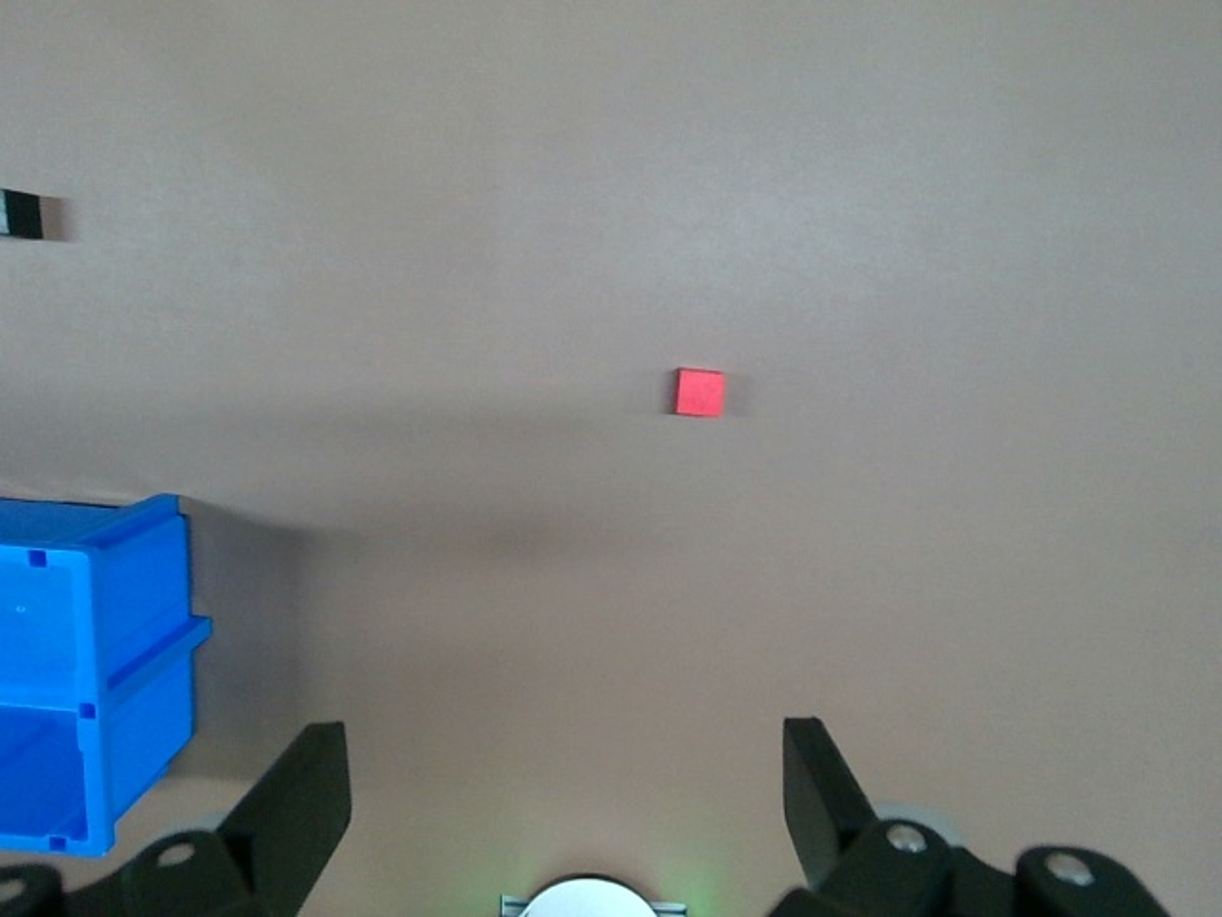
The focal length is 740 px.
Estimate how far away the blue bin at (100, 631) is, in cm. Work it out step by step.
Actual size: about 26.6 cm
Edge pixels: (105, 509), (105, 851)
Size in the image = 851 - 509 = 342 px
Distance from the camera = focal length * actual size / size in the image = 740 * 26.6 / 342 = 57.6 cm
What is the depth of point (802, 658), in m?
0.67
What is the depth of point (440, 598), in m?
0.67
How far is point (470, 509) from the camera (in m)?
0.66
